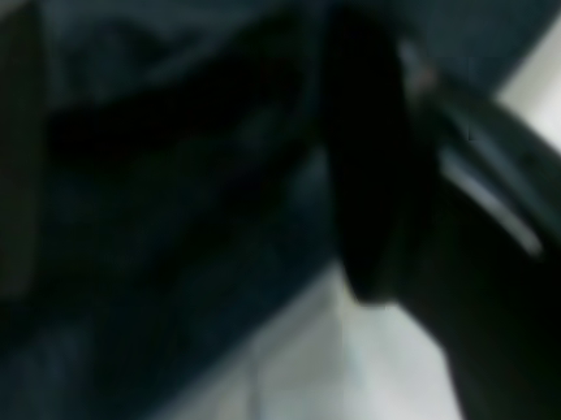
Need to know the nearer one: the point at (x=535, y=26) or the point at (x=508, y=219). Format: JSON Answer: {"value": "point at (x=508, y=219)"}
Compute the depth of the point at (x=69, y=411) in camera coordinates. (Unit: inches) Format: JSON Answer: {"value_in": 4.5}
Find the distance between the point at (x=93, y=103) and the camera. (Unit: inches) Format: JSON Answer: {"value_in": 4.6}
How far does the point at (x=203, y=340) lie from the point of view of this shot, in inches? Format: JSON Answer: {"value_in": 4.9}
